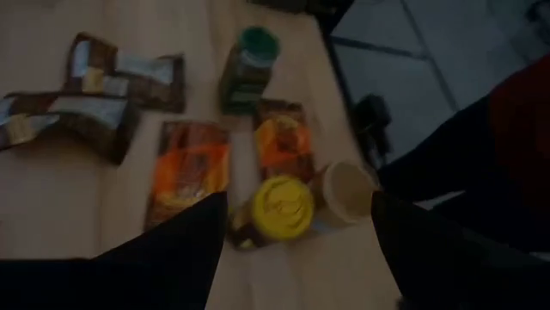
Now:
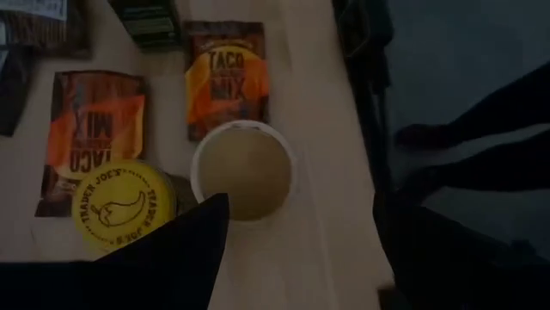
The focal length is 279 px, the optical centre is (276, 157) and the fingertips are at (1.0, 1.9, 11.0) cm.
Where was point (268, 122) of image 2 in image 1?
[312, 173]
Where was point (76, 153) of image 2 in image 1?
[179, 184]
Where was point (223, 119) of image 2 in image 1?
[286, 167]
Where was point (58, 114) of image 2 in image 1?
[163, 152]
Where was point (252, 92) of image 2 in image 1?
[301, 150]
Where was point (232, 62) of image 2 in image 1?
[288, 128]
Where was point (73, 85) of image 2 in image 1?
[178, 132]
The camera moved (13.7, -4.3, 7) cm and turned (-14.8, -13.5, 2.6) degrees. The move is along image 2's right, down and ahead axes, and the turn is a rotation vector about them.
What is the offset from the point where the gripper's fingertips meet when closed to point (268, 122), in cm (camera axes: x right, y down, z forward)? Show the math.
Match in image 1: (312, 173)
Lens distortion: small
With the camera's turn undone = (312, 173) rotated by (14.8, 13.5, -2.6) degrees = (383, 95)
Shift in x = 383 - 268 = 115 px
Pixels from centre = 383 - 276 = 107 px
Depth = (focal length * move right - pixels from centre * move ahead) / shift = (279 * 13.7 - 107 * 7) / 115 = (3822.3 - 749) / 115 = 3073.3 / 115 = 26.7 cm
Right of the camera = (x - centre x) * depth / focal length = (268 - 276) * 26.7 / 279 = -0.8 cm
Down from the camera = (y - centre y) * depth / focal length = (122 - 157) * 26.7 / 279 = -3.3 cm
Offset = (right, down, depth) - fingertips = (-0.8, -3.3, 26.7) - (1.0, 1.9, 11.0) = (-1.8, -5.2, 15.7) cm
Is that point where the fingertips would close? no
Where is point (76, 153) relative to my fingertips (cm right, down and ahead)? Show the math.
Match in image 1: (179, 184)
Lens distortion: small
With the camera's turn undone = (179, 184) rotated by (14.8, 13.5, -2.6) degrees = (248, 114)
Shift in x = 248 - 76 = 172 px
Pixels from centre = 248 - 276 = -28 px
Depth = (focal length * move right - pixels from centre * move ahead) / shift = (279 * 13.7 - (-28) * 7) / 172 = (3822.3 - (-196)) / 172 = 4018.3 / 172 = 23.4 cm
Right of the camera ≈ -17.1 cm
Down from the camera ≈ -0.3 cm
Offset = (right, down, depth) - fingertips = (-17.1, -0.3, 23.4) - (1.0, 1.9, 11.0) = (-18.1, -2.2, 12.4) cm
Is that point where the fingertips would close? no
